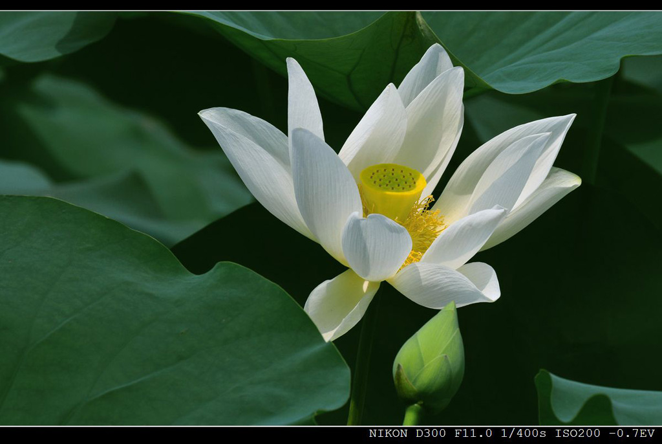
Guess how far the white lotus flower is from the lens.
(A) 55.6 centimetres (B) 35.7 centimetres (C) 22.9 centimetres
Answer:
A
Guess how far the lotus bud near 432,363 is from the lens.
(A) 104.0 centimetres (B) 48.1 centimetres
Answer:
B
Guess how far the white petal near 496,147 is from the lens.
(A) 56.3 centimetres (B) 31.9 centimetres
Answer:
A
Guess how far the point at 413,358 is from the lens.
(A) 105.5 centimetres (B) 494.5 centimetres (C) 48.8 centimetres (D) 228.5 centimetres
Answer:
C
Guess how far the flower stem near 363,365 is from the lens.
(A) 53.1 centimetres (B) 34.7 centimetres
Answer:
A
